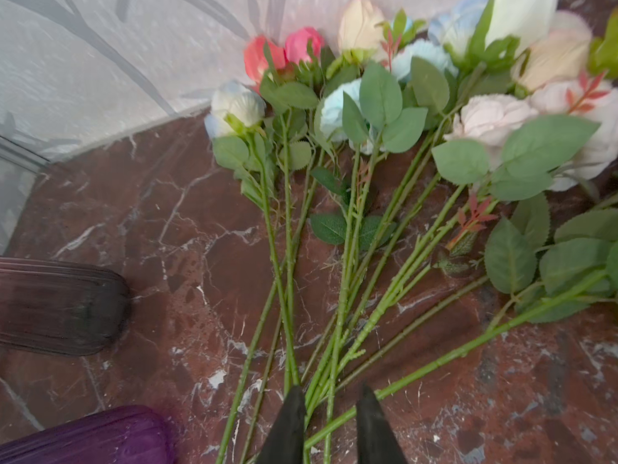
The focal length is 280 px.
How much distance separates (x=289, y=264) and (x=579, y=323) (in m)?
0.23

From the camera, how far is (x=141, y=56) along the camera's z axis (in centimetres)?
44.9

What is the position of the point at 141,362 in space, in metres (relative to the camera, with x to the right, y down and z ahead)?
(-0.197, 0.145, 0.342)

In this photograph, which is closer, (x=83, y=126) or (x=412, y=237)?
(x=412, y=237)

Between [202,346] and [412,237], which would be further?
[202,346]

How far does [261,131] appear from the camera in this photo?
0.35 meters

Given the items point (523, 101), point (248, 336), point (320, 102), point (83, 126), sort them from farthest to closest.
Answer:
point (83, 126) > point (320, 102) > point (248, 336) > point (523, 101)

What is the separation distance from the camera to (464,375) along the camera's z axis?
8.09 inches

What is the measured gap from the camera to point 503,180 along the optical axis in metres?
0.20

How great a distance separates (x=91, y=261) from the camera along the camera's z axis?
45.4 cm

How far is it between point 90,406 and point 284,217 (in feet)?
1.04

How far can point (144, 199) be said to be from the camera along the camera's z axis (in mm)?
454

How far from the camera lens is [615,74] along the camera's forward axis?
0.19m

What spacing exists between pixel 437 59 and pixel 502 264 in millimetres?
174

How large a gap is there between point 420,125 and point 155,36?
40.4 cm

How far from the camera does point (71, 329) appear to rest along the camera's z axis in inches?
12.93

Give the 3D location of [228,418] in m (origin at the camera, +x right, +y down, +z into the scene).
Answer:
(-0.076, 0.168, 0.271)

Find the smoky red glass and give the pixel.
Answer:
(32, 302)
